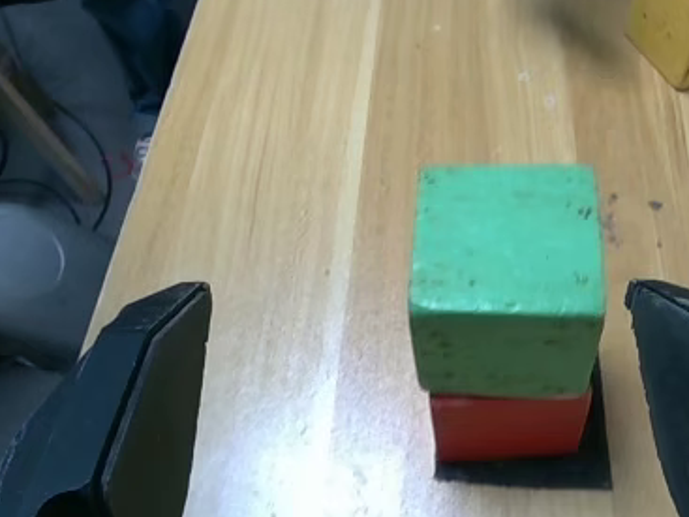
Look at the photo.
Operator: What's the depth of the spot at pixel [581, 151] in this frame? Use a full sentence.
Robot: From the viewpoint of this photo, the spot at pixel [581, 151] is 10.5 inches away.
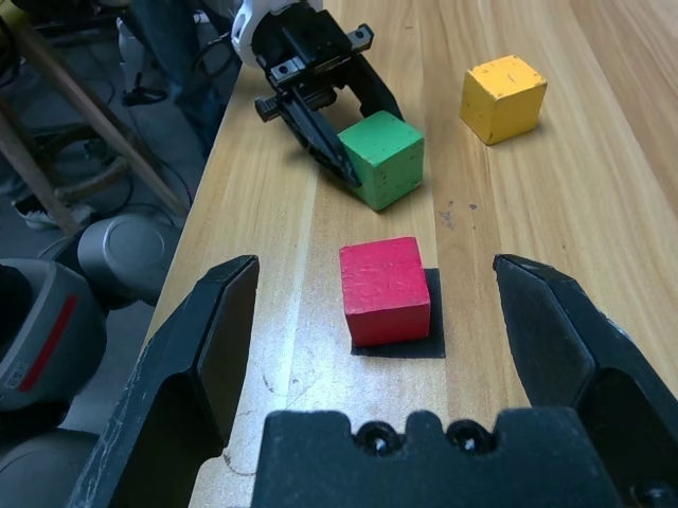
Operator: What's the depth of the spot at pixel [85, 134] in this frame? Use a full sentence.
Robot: From the viewpoint of this photo, the spot at pixel [85, 134] is 57.9 inches away.
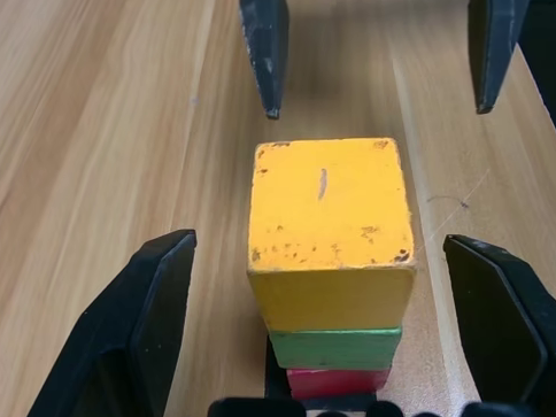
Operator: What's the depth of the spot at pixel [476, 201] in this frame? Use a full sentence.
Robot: From the viewpoint of this photo, the spot at pixel [476, 201] is 9.6 inches away.
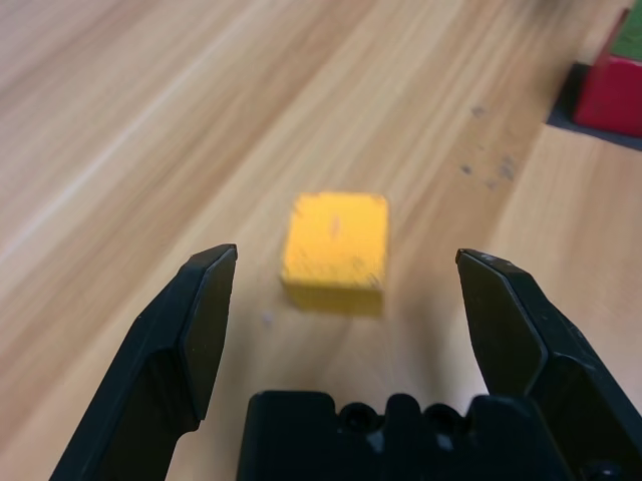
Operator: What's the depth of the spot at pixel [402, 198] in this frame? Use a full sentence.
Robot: From the viewpoint of this photo, the spot at pixel [402, 198] is 7.5 inches away.
